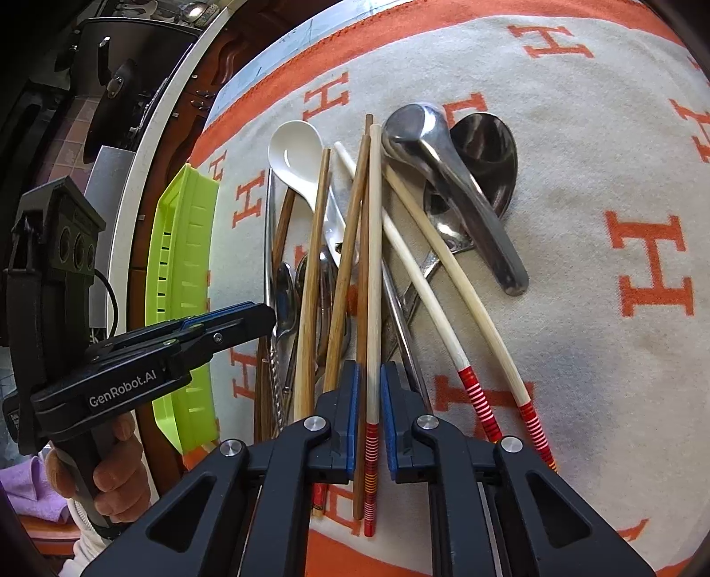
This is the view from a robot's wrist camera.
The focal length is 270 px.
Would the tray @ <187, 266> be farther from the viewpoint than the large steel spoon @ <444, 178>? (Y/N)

Y.

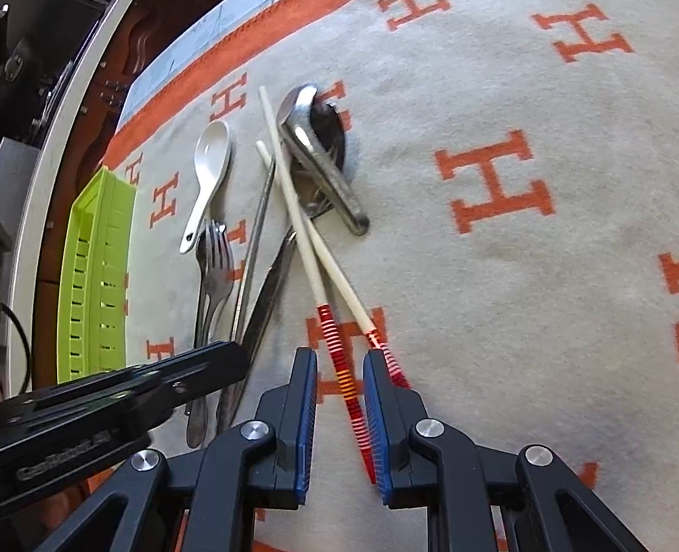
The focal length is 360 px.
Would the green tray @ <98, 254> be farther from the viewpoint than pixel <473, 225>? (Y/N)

Y.

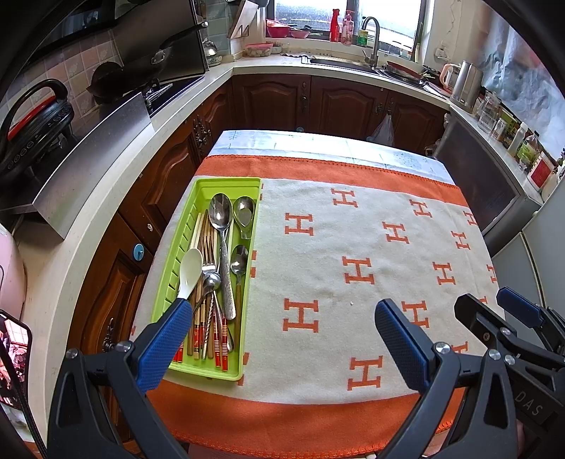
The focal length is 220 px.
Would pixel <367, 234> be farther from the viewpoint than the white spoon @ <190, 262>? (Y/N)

Y.

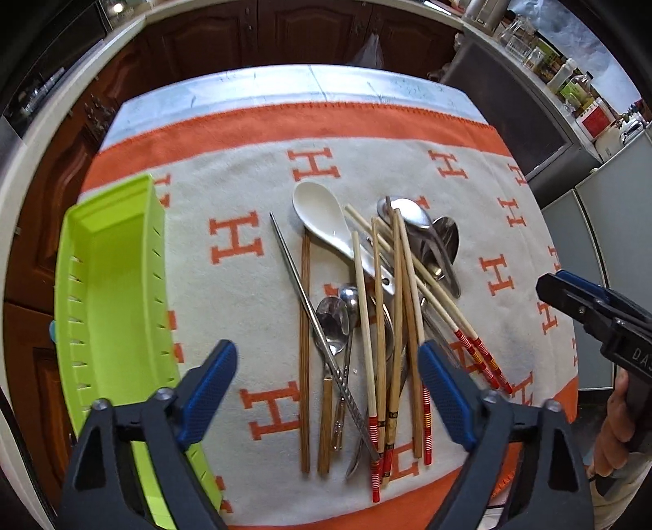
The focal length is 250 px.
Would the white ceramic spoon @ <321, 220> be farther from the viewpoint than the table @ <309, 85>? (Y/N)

N.

